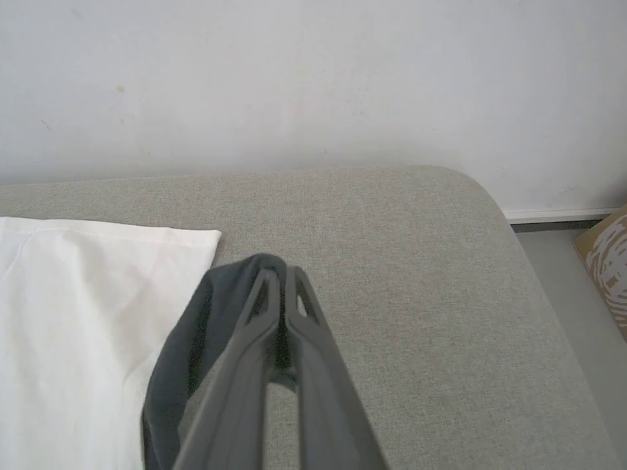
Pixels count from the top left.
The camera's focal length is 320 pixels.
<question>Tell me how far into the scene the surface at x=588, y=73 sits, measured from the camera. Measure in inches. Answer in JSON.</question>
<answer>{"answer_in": 17.0}</answer>
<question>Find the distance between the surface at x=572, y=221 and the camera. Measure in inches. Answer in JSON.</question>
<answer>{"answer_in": 30.5}</answer>
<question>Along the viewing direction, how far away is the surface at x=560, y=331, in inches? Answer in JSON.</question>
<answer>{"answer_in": 12.5}</answer>
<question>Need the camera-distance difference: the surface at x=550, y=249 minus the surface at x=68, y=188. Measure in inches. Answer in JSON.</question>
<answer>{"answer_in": 16.2}</answer>
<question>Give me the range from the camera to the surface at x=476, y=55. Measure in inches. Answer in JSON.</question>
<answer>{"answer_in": 15.5}</answer>
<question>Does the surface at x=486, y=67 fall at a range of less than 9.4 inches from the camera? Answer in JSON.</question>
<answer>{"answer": false}</answer>
